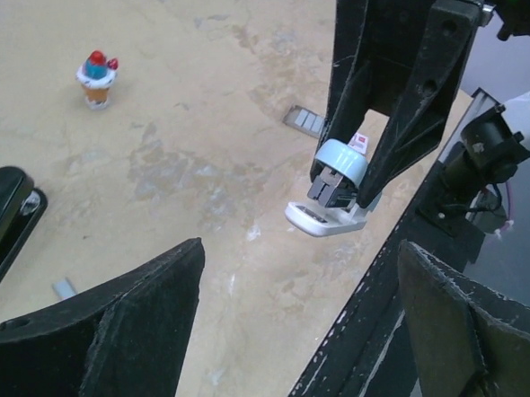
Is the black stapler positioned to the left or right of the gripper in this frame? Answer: left
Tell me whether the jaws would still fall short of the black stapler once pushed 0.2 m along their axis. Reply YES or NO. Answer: NO
